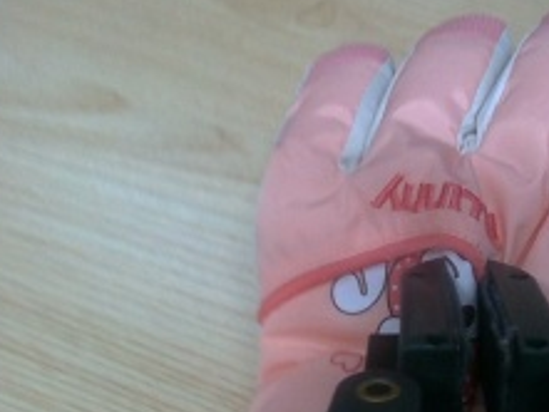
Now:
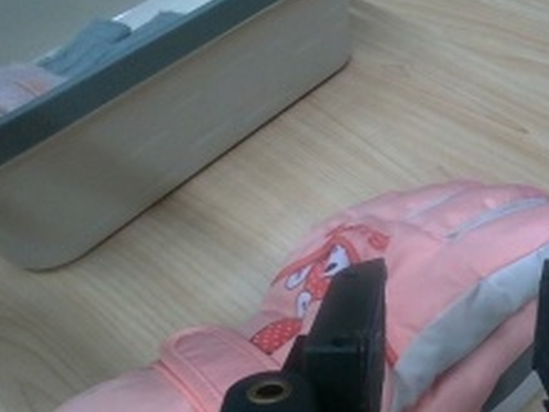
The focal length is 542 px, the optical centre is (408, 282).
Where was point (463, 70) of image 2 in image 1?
out of view
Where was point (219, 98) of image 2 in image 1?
out of view
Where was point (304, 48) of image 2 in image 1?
out of view
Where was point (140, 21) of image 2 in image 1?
out of view
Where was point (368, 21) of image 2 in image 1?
out of view
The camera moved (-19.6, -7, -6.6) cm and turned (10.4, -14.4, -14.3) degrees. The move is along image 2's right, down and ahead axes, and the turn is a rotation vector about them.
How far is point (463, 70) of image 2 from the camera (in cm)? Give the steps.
Match in image 1: out of view, so can't triangulate
Depth ≈ 36.5 cm
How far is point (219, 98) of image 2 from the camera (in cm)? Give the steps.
Match in image 1: out of view, so can't triangulate
Depth ≈ 29.1 cm
